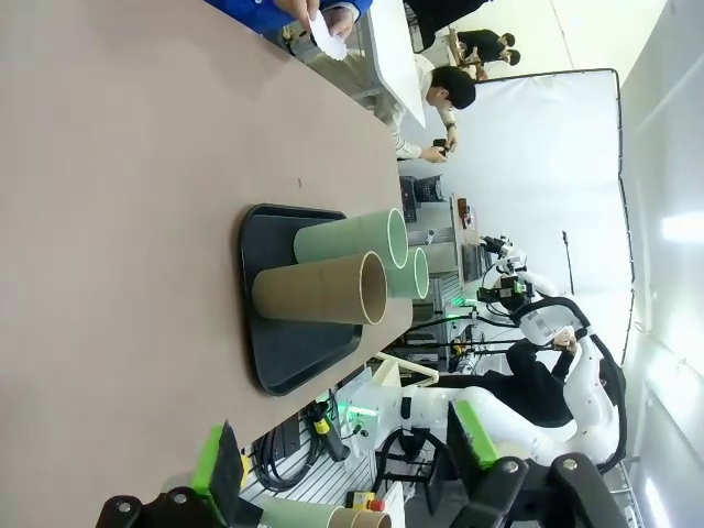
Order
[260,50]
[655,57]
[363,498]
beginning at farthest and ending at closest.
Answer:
1. [655,57]
2. [363,498]
3. [260,50]

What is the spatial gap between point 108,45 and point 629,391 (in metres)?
4.736

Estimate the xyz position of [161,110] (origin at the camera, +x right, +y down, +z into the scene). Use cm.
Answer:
(-19.8, -16.6, 36.4)

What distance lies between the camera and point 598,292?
2690 mm

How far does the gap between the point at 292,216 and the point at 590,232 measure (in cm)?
278.9

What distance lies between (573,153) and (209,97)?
9.424 ft

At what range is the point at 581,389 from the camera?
33.95 inches

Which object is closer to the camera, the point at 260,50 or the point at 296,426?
the point at 260,50

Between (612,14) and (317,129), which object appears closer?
(317,129)

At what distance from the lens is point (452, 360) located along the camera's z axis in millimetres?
2615

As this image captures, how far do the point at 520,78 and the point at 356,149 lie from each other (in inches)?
95.79

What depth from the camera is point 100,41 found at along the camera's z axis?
0.283 meters

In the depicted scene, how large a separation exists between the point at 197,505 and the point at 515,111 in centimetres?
311.0

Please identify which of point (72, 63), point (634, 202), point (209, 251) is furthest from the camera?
point (634, 202)

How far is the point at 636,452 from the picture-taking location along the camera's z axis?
295.6 centimetres

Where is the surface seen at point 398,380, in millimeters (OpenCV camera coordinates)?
(227, 516, 1792)

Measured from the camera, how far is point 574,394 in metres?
0.879

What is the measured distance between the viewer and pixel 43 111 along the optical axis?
0.790 feet

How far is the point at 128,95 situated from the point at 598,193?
3.057 meters

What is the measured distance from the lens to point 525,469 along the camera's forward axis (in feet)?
0.262

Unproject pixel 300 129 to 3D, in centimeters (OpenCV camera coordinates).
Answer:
(-7.9, -22.6, 61.7)

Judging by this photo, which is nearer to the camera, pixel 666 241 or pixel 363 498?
pixel 363 498

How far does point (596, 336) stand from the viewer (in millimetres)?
911
